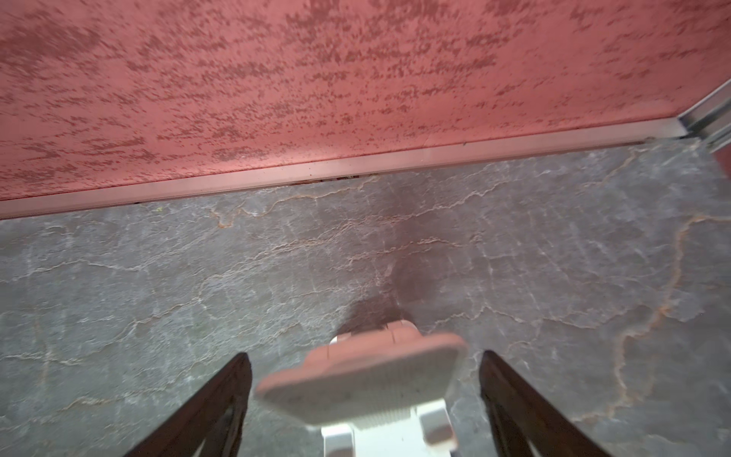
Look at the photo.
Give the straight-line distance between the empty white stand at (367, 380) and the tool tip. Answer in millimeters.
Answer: 17 millimeters
